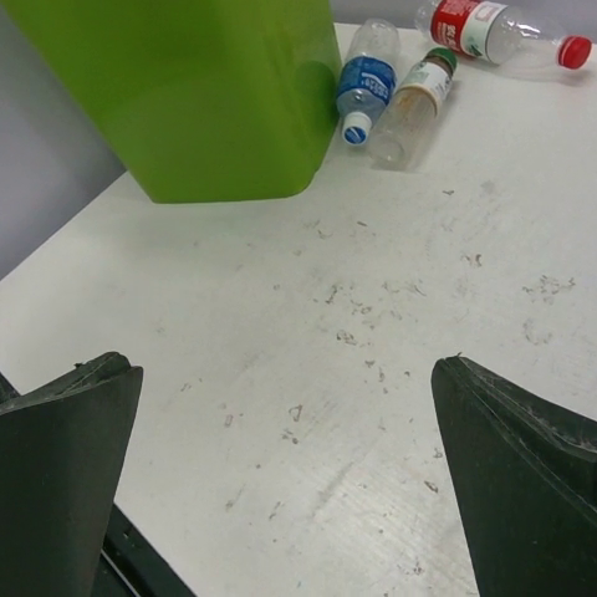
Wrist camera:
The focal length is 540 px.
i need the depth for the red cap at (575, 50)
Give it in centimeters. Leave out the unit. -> 56.1
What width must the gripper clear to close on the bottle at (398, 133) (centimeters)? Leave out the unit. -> 4.9
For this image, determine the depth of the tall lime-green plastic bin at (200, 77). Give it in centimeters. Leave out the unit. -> 50.9
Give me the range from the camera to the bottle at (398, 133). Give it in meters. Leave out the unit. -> 0.561
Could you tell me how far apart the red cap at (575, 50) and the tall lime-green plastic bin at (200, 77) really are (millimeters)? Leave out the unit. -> 390
